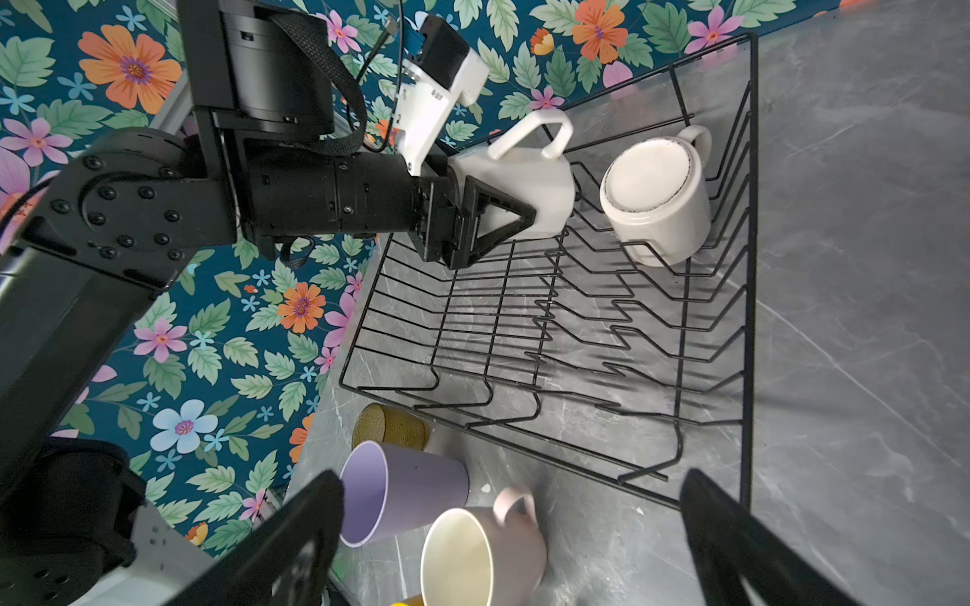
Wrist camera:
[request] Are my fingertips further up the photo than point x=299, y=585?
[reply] Yes
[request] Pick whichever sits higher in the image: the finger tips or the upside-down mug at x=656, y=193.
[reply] The upside-down mug at x=656, y=193
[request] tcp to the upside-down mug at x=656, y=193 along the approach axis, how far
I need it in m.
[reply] Roughly 0.219 m
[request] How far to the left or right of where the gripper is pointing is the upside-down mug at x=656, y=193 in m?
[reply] Right by 0.123 m
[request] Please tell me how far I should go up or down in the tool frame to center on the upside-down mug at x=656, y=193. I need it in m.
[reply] Up by 0.033 m
